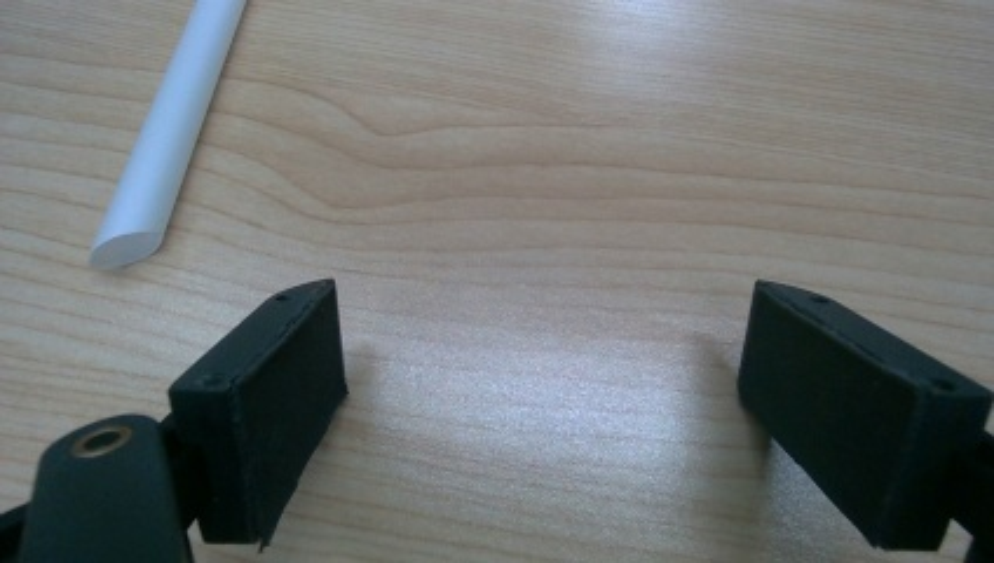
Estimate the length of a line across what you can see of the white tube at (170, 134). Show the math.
Actual size ≈ 1.3 cm
Opposite edges: (143, 123), (192, 143)
Size in pixels = sqrt((192 - 143)^2 + (143 - 123)^2) = 53 px
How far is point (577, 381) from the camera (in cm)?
10.5
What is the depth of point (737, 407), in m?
0.104
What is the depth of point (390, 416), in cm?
10.2
